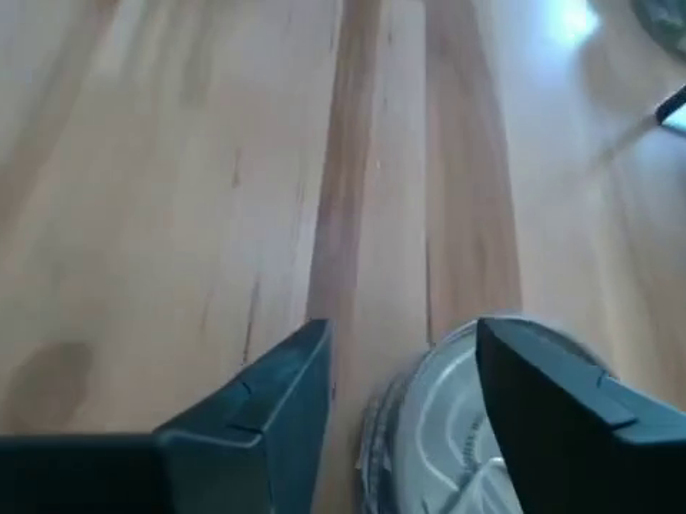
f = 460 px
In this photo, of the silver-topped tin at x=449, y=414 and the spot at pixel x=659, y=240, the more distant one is the spot at pixel x=659, y=240.
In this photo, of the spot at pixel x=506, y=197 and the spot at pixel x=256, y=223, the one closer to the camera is the spot at pixel x=256, y=223.
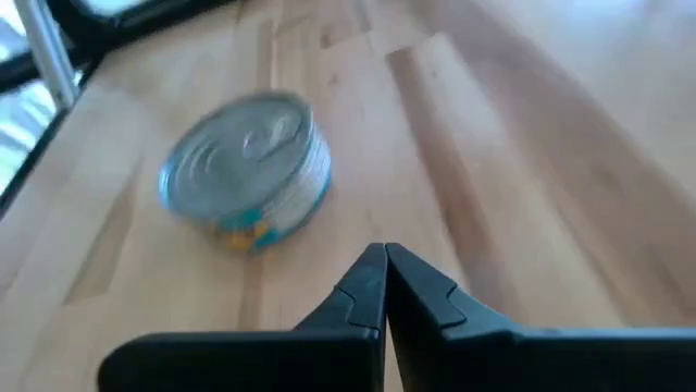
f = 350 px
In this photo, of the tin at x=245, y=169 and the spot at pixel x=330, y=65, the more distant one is the spot at pixel x=330, y=65.
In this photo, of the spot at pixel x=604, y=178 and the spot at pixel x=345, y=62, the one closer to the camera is the spot at pixel x=604, y=178.
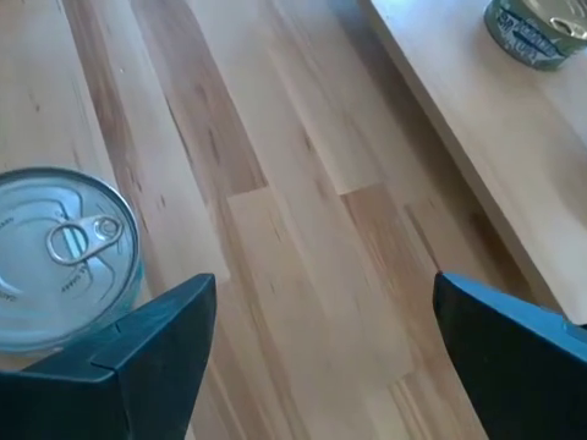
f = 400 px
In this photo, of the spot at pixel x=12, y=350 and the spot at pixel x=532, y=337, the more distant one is the spot at pixel x=12, y=350.
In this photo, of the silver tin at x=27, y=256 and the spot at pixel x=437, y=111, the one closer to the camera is the silver tin at x=27, y=256.
